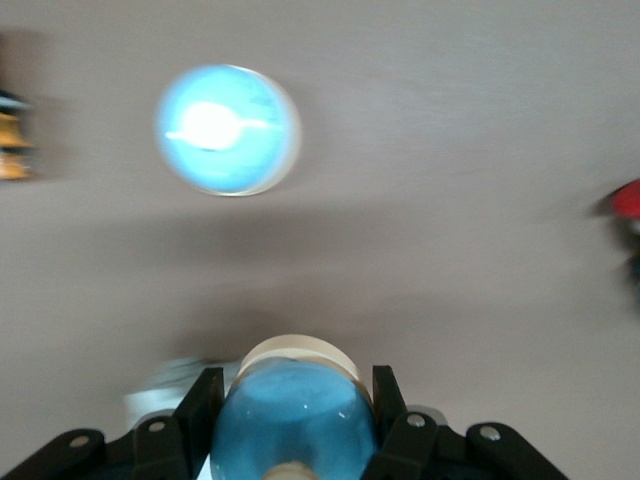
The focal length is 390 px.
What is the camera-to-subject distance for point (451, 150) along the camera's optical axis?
0.205 m

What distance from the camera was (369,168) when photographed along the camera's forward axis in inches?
8.20

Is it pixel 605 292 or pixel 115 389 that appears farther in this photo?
pixel 115 389

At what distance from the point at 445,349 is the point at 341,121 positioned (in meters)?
0.143

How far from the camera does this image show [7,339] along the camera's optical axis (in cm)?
23.5

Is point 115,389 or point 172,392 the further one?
point 115,389

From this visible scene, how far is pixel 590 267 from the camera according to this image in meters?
0.214

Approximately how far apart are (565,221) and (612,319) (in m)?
0.065

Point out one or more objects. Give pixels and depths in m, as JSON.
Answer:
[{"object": "blue bell", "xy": [295, 420], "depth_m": 0.118}]

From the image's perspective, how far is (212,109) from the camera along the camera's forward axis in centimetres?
16.7

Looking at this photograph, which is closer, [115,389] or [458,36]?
[458,36]

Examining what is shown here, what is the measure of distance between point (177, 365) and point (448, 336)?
0.162m

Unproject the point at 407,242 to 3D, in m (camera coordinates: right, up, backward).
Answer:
(0.047, -0.001, -0.215)

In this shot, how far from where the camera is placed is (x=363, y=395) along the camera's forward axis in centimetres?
13.3

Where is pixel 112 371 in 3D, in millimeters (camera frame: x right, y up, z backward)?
(-129, -80, -237)

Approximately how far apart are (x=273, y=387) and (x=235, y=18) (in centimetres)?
17.8

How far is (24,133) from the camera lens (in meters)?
0.206

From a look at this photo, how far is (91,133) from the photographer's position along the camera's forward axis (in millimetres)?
209
